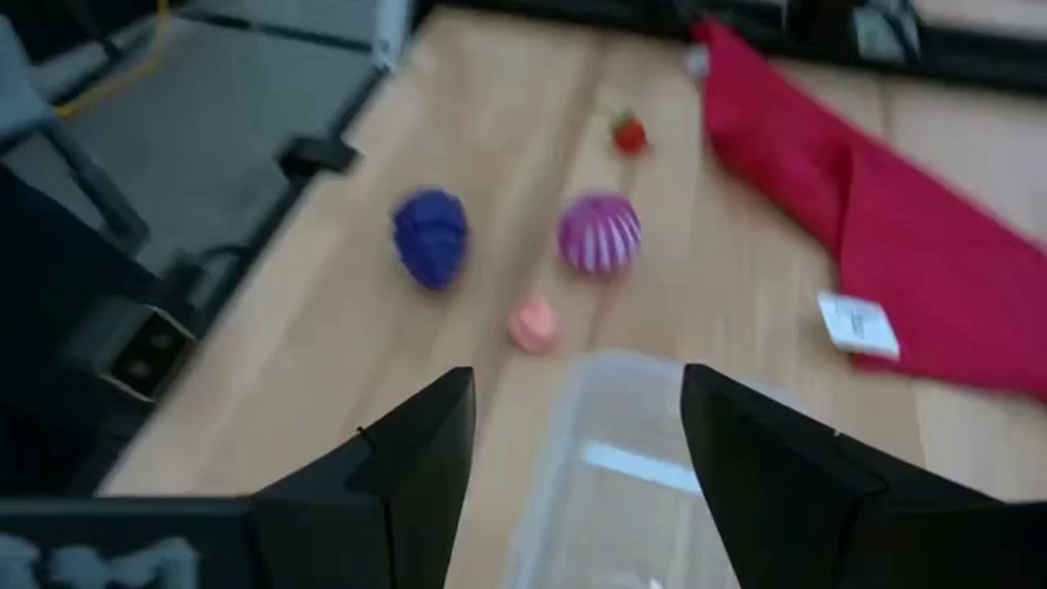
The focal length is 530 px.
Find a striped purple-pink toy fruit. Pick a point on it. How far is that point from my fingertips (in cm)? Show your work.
Where the fingertips would meet: pixel (576, 387), depth ≈ 10.9 cm
Striped purple-pink toy fruit: pixel (597, 221), depth ≈ 32.2 cm
Forward = object depth - fingertip depth = 32.2 - 10.9 = 21.3 cm
Right of the fingertips ≈ 3.4 cm
Down from the fingertips ≈ -6.4 cm
Distance = √(forward² + right² + down²) = √(21.3² + 3.4² + (-6.4)²) = 22.5 cm
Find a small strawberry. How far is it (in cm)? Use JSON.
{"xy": [627, 131], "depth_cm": 40.5}
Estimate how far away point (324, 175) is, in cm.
39.9
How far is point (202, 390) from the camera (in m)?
0.307
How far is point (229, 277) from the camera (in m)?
0.349
